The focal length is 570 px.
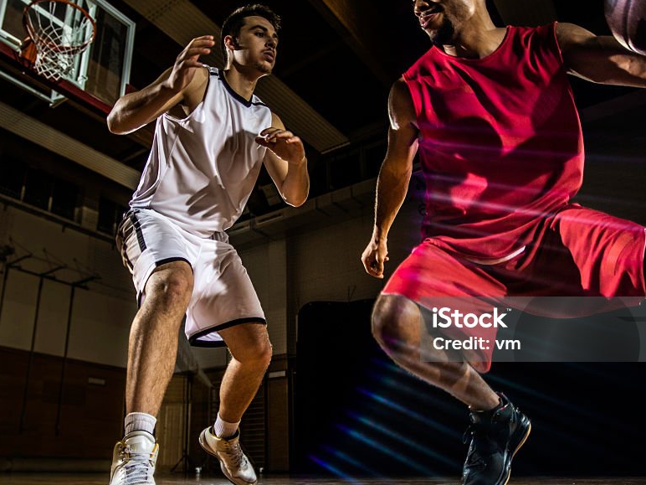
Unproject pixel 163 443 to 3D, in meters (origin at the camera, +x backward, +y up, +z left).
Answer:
(-8.78, -3.06, 2.43)

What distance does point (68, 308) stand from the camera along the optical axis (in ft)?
26.3

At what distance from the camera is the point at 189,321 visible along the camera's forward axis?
1948mm

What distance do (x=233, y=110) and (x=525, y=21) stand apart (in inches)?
144

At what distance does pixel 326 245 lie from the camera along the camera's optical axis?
7.74 metres

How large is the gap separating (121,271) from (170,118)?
24.5 feet

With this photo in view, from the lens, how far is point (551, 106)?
183 centimetres

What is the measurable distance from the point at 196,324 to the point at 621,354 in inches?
152

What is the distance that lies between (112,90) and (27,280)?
411 centimetres

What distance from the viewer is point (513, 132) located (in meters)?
1.83

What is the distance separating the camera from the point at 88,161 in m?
7.46

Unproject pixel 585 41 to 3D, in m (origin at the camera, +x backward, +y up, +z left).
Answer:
(-1.79, 0.64, -0.84)

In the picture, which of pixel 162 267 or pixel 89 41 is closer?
pixel 162 267

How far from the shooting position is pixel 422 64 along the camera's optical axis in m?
2.04

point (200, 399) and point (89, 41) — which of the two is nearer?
point (89, 41)

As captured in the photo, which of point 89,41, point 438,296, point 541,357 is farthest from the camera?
point 541,357

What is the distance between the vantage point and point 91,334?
27.2ft

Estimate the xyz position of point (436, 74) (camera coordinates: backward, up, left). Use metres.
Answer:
(-2.00, 0.59, -0.40)

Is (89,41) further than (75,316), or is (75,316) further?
(75,316)

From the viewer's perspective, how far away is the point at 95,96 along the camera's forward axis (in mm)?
4213

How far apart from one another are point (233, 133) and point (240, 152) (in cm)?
7

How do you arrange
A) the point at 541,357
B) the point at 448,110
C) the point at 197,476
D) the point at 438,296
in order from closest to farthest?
the point at 438,296 < the point at 448,110 < the point at 541,357 < the point at 197,476

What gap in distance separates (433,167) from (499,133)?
24 centimetres
